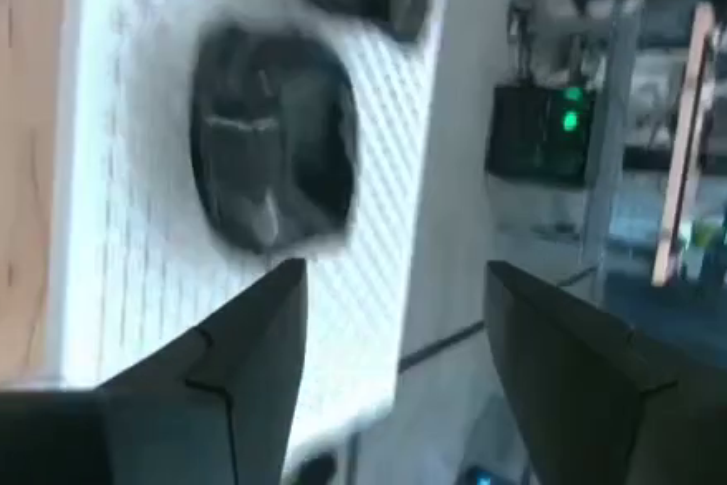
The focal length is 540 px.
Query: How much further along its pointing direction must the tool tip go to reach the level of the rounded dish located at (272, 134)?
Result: Around 4.8 inches.
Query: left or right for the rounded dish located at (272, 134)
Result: Left.
